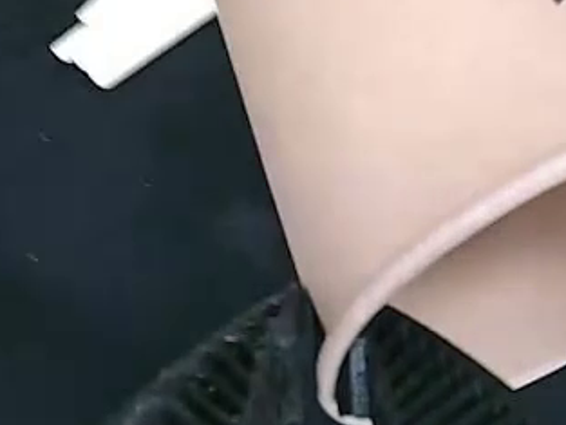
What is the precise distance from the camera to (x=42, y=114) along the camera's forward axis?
237 mm

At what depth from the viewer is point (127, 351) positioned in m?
0.267

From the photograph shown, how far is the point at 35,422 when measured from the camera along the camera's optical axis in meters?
0.271

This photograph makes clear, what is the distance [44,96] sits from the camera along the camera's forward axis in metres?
0.236

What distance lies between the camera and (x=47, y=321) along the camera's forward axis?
25.9 cm

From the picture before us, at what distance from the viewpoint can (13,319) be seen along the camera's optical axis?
25.7 cm

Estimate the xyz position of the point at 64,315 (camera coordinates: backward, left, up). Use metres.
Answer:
(-0.260, 0.066, -0.031)

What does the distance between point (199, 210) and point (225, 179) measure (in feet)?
0.040

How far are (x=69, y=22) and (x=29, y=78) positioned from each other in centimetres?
1.9

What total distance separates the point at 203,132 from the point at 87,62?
37 millimetres

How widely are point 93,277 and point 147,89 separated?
6.0 centimetres

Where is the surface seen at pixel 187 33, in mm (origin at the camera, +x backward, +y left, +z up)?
(-235, 27, 50)

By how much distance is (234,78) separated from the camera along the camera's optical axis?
0.793ft

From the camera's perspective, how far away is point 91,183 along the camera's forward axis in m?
0.246

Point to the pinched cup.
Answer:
(447, 143)
